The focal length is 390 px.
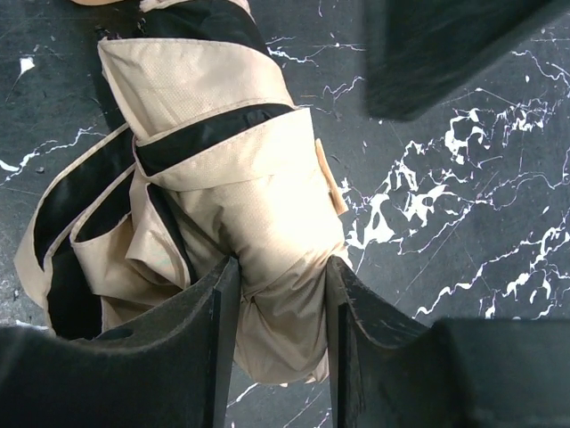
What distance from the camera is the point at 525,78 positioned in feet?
0.93

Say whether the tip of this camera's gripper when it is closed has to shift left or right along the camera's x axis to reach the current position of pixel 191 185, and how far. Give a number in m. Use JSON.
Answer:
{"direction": "left", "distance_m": 0.029}

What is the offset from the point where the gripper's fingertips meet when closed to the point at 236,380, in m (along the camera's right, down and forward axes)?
(-0.021, 0.057, 0.027)

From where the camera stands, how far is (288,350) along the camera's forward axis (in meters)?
0.14

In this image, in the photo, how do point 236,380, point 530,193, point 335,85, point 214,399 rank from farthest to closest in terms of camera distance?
point 530,193
point 335,85
point 236,380
point 214,399

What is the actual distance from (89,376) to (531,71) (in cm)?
34.6

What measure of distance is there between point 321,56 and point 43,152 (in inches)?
5.27

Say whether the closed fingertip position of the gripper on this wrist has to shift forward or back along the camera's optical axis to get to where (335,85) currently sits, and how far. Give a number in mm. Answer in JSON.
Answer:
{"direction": "forward", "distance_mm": 54}

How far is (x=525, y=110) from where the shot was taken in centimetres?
28.2

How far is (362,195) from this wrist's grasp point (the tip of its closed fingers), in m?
0.08

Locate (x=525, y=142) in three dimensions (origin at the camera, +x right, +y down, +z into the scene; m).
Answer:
(0.181, -0.054, 0.282)

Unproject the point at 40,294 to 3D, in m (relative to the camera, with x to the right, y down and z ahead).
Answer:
(-0.078, 0.026, 0.126)

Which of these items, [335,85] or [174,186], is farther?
[335,85]

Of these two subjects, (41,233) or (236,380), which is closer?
(41,233)

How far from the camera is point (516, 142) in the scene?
27.6 centimetres

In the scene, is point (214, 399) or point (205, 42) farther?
point (205, 42)

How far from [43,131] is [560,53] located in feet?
1.21

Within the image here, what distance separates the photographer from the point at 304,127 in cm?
13.9

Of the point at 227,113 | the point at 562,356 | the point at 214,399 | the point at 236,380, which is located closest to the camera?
the point at 562,356

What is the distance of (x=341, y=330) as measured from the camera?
89 millimetres

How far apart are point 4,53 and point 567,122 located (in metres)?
0.38

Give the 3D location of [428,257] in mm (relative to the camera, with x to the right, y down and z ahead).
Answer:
(89, 27, 233)

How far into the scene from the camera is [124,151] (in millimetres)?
151

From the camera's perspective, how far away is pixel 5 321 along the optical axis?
0.454ft

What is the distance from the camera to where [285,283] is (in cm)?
13.3

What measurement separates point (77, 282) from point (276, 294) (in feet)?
0.22
